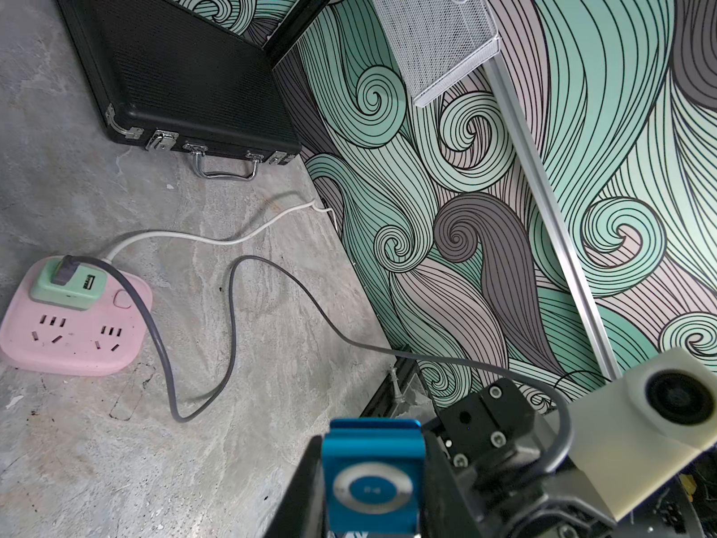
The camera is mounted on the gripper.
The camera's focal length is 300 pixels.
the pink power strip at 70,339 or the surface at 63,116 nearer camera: The pink power strip at 70,339
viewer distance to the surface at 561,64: 48.5 centimetres
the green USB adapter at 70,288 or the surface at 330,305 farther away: The surface at 330,305
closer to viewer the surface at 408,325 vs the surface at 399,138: The surface at 399,138
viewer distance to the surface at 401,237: 70.2 centimetres
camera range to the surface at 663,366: 13.6 centimetres
